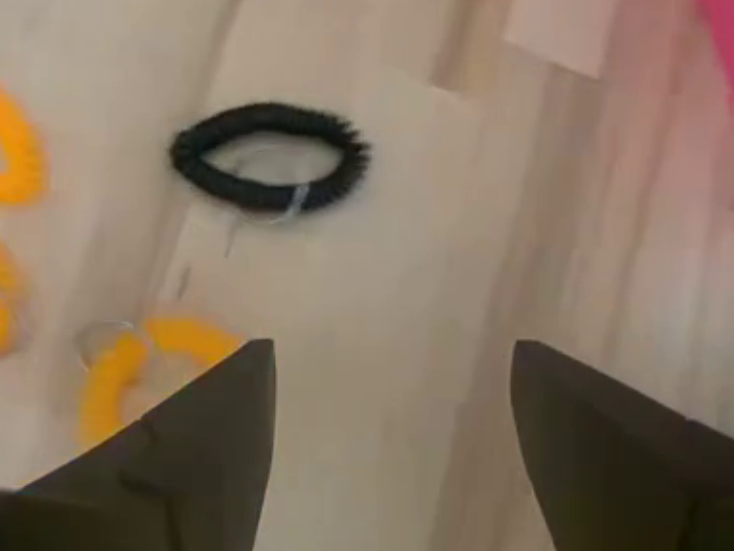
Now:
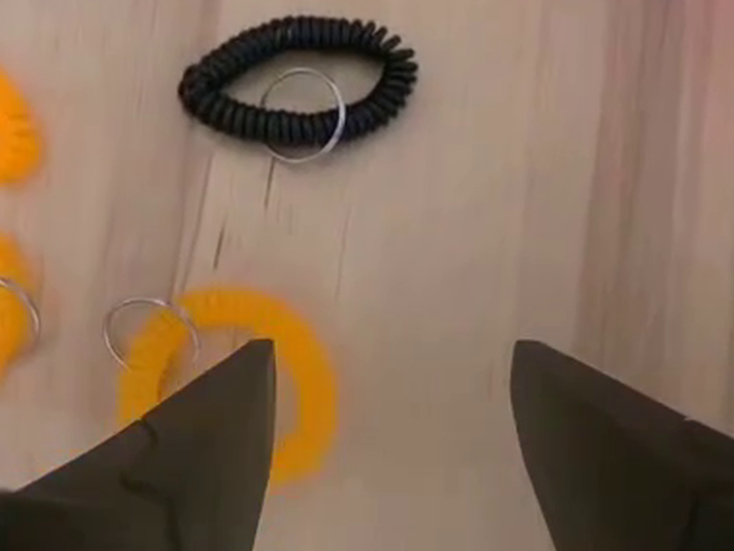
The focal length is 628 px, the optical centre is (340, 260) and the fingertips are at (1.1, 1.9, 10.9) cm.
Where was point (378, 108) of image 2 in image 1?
[335, 187]
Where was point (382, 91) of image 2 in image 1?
[340, 174]
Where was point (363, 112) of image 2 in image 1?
[323, 188]
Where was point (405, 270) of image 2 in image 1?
[337, 322]
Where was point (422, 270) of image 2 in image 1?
[352, 324]
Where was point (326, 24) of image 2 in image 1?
[297, 113]
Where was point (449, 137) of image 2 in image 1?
[390, 218]
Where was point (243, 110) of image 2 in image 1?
[218, 174]
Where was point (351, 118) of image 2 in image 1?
[313, 192]
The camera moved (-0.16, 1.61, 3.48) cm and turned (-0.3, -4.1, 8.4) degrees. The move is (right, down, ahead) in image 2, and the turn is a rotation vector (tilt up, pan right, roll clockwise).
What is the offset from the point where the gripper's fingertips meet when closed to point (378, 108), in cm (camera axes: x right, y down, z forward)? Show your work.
Same point in image 1: (335, 187)
Lens distortion: small
Corrected for the turn = (335, 187) rotated by (0.3, 4.1, -8.4) degrees = (369, 182)
Disparity in y = 182 - 108 = 74 px
Pixels from centre = 182 - 260 = -78 px
Depth = (focal length * move down - pixels from centre * move ahead) / disparity = (628 * 1.61 - (-78) * 3.48) / 74 = (1011.08 - (-271.44)) / 74 = 1282.52 / 74 = 17.3 cm
Right of the camera = (x - centre x) * depth / focal length = (378 - 340) * 17.3 / 628 = 1.0 cm
Down from the camera = (y - centre y) * depth / focal length = (108 - 260) * 17.3 / 628 = -4.2 cm
Offset = (right, down, depth) - fingertips = (1.0, -4.2, 17.3) - (1.1, 1.9, 10.9) = (-0.1, -6.1, 6.4) cm
If I closed now, would that point be between the fingertips? no
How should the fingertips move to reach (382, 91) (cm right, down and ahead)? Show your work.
Same point in image 1: (340, 174)
Lens distortion: small
Corrected for the turn = (340, 174) rotated by (0.3, 4.1, -8.4) degrees = (372, 168)
Disparity in y = 168 - 91 = 77 px
Pixels from centre = 168 - 260 = -92 px
Depth = (focal length * move down - pixels from centre * move ahead) / disparity = (628 * 1.61 - (-92) * 3.48) / 77 = (1011.08 - (-320.16)) / 77 = 1331.24 / 77 = 17.3 cm
Right of the camera = (x - centre x) * depth / focal length = (382 - 340) * 17.3 / 628 = 1.2 cm
Down from the camera = (y - centre y) * depth / focal length = (91 - 260) * 17.3 / 628 = -4.7 cm
Offset = (right, down, depth) - fingertips = (1.2, -4.7, 17.3) - (1.1, 1.9, 10.9) = (0.1, -6.6, 6.4) cm
If I closed now, would that point be between the fingertips? no
